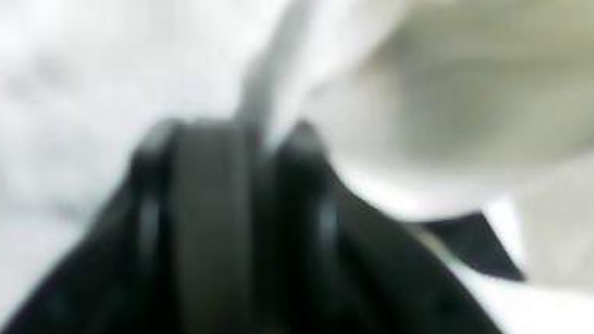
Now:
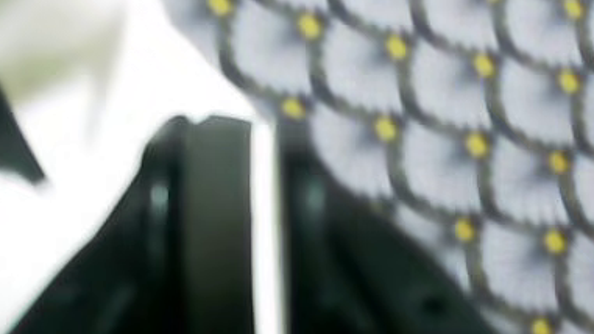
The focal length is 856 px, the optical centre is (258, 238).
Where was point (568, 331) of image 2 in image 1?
out of view
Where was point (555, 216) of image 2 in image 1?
out of view
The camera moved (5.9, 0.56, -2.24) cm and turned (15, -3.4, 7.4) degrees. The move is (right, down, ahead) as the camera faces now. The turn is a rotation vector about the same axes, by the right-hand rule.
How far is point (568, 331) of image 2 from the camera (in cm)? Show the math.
Match in image 1: out of view, so can't triangulate
Depth: about 25.0 cm
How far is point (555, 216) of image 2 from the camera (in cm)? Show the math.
Match in image 1: out of view, so can't triangulate
Depth: about 25.5 cm
